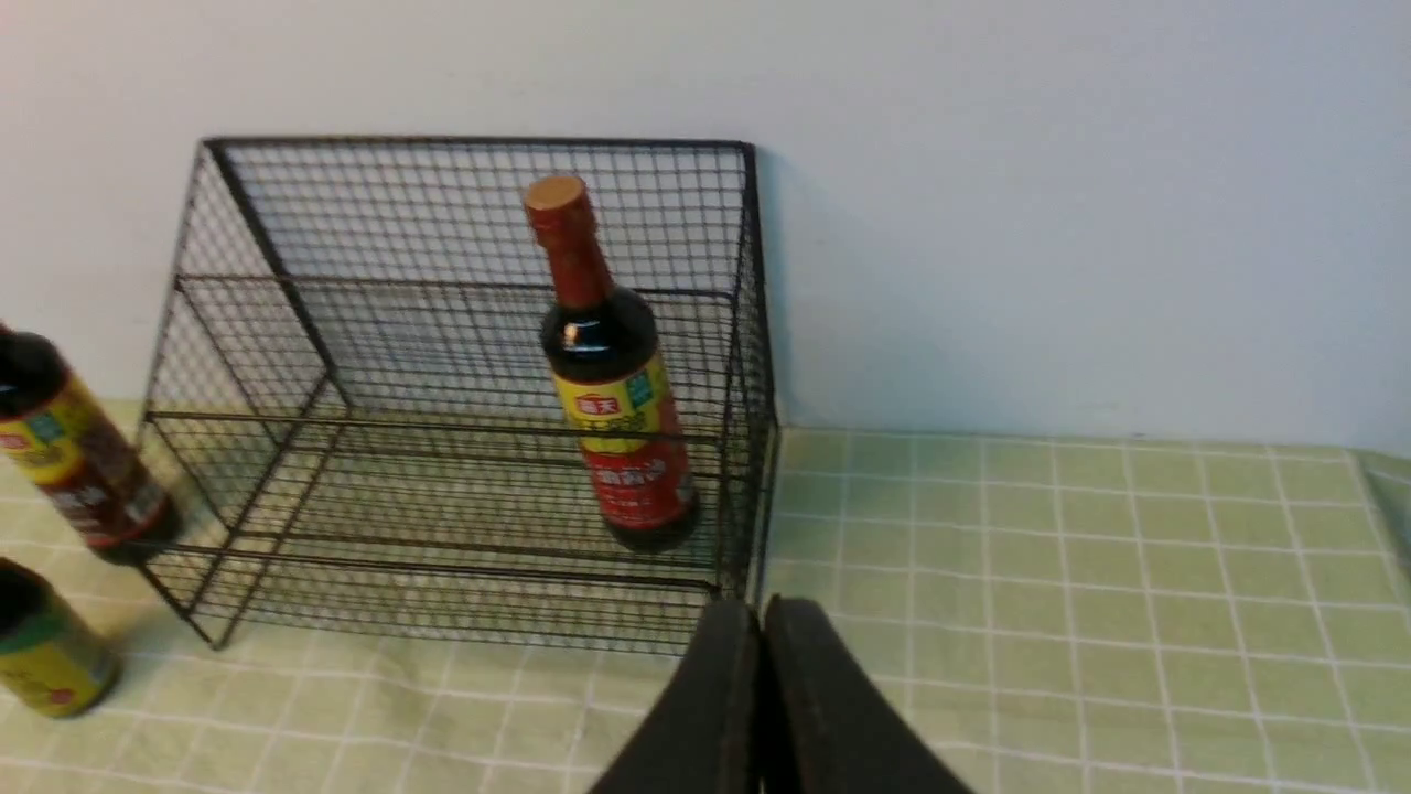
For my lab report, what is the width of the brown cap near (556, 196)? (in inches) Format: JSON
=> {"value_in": 1.2}
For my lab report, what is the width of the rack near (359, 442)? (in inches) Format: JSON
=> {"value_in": 12.7}
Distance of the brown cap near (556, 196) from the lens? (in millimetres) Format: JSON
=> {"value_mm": 482}
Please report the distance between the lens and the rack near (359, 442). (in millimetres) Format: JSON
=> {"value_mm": 804}
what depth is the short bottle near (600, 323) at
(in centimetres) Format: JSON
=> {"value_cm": 52.1}
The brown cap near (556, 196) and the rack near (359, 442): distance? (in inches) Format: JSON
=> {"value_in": 16.0}
